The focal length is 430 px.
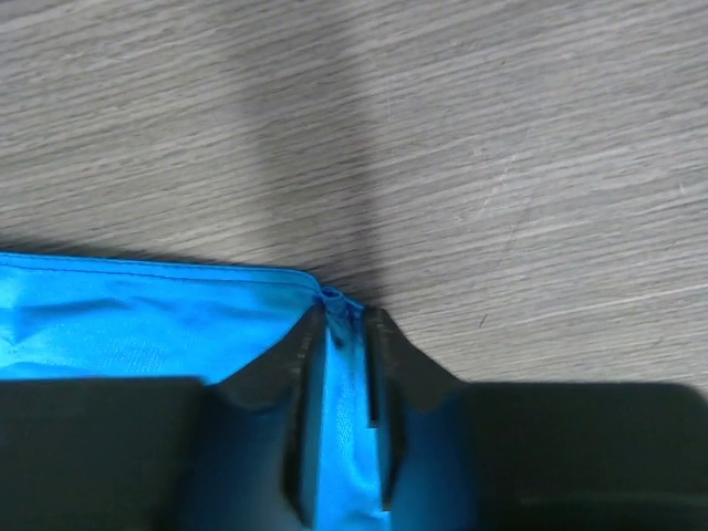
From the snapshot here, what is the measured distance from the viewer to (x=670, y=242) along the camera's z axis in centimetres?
13.7

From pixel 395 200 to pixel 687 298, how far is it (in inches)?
4.15

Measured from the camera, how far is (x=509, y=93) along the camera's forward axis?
0.393 feet

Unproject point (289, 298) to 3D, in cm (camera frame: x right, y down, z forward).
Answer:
(-2.2, 1.1, 14.7)

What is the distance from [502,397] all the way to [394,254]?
109 mm

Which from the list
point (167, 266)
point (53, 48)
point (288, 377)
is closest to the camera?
point (288, 377)

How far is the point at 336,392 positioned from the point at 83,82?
4.99 inches

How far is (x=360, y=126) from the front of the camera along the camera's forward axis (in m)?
0.12

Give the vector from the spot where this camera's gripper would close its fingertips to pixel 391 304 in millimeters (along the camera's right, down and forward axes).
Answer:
(15, -4, 0)

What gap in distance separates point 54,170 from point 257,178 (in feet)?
0.21

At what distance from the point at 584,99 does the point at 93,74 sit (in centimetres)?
13.8

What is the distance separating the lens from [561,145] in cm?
12.5

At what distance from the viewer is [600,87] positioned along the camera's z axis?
0.12 meters

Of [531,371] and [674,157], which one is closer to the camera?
[674,157]

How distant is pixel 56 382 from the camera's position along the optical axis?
3.5 centimetres

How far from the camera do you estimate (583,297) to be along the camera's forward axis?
146mm

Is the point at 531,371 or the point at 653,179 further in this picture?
the point at 531,371

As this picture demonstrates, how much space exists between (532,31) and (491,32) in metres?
0.01

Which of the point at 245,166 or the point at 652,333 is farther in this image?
the point at 652,333

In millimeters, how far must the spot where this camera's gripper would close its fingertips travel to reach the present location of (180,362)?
65

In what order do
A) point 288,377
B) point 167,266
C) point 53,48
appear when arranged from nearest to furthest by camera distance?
point 288,377 → point 53,48 → point 167,266

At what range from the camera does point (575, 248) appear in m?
0.14

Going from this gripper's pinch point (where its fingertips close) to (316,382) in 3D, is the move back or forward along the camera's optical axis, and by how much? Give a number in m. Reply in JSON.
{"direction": "back", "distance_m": 0.059}

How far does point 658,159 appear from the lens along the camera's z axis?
0.13 m

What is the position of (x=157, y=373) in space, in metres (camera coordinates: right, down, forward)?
(-0.074, 0.041, 0.161)

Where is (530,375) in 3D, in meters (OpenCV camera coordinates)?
(0.065, 0.041, 0.161)

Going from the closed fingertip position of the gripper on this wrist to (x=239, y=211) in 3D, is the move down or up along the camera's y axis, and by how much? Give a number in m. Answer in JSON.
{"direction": "up", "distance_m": 0.035}
